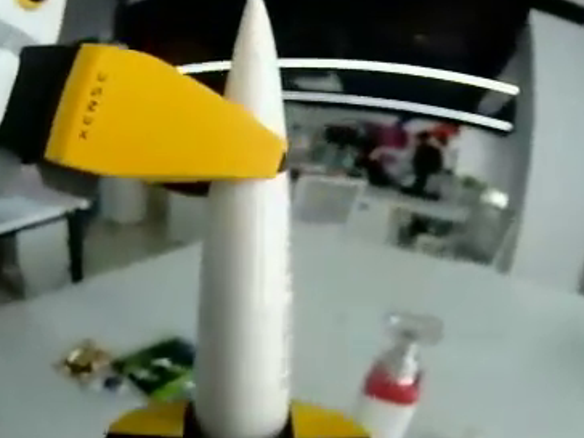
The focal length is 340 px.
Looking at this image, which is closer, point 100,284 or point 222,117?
point 222,117

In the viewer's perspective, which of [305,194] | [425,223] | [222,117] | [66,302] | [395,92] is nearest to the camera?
[222,117]

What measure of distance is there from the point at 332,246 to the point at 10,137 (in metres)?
0.967

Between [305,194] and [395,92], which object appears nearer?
[305,194]

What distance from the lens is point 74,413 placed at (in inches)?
9.71

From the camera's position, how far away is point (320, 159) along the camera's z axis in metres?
3.828

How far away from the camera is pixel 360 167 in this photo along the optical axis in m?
3.744

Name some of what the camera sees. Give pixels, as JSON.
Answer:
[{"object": "white counter", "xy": [543, 390]}]

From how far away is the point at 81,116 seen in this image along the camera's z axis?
0.057m

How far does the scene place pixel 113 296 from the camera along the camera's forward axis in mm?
514

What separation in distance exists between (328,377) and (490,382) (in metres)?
0.244

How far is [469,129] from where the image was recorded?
336.1cm

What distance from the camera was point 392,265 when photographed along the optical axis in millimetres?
884

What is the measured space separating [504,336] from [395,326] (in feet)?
1.622

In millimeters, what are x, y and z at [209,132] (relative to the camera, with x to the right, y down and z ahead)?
(-18, -19, 72)

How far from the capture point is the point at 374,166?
368.2cm

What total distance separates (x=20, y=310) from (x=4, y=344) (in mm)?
104

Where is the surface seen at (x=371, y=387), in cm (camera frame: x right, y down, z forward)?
(5.4, 10.5, 19.4)
